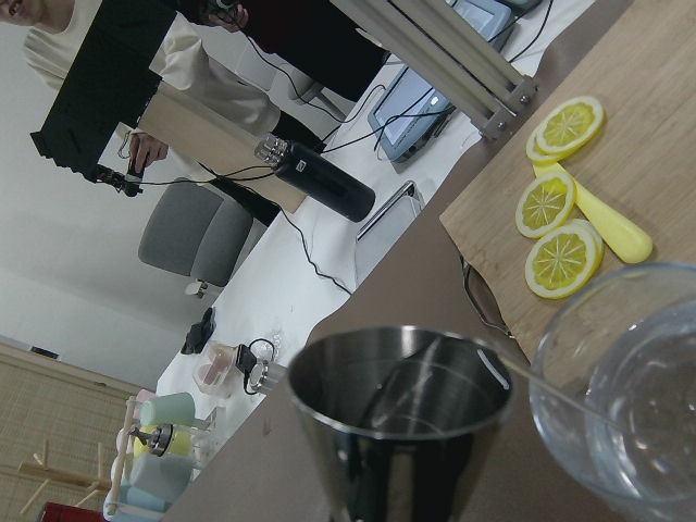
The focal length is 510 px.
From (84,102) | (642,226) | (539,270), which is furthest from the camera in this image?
(84,102)

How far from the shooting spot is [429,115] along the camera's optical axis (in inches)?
32.99

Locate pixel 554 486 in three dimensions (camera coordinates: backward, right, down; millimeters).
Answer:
(-333, 136, 147)

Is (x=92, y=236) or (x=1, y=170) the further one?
(x=92, y=236)

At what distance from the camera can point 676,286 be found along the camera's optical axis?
144mm

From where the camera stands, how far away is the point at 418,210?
74.5 centimetres

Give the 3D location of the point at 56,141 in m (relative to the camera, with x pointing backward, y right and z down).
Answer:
(-1.040, -0.603, -0.252)

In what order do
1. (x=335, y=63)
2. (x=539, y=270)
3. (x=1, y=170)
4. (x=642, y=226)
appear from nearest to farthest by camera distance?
(x=642, y=226)
(x=539, y=270)
(x=335, y=63)
(x=1, y=170)

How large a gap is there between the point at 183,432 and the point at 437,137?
644 millimetres

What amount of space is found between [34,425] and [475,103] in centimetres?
189.7

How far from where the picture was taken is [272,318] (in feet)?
3.525

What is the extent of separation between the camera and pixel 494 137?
537 mm

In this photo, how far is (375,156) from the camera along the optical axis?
1.005 m

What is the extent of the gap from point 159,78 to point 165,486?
0.797 metres

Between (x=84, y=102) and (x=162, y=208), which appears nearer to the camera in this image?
(x=84, y=102)

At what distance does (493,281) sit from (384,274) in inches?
7.25

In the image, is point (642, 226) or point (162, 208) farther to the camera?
point (162, 208)

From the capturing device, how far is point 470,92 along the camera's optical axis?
50.8cm

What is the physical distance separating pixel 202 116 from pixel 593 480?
108.0 centimetres

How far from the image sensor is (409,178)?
2.837ft

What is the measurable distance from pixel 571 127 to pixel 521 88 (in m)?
0.103

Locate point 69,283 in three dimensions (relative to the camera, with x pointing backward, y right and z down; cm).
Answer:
(-258.5, -143.0, 9.9)

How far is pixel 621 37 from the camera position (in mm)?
440
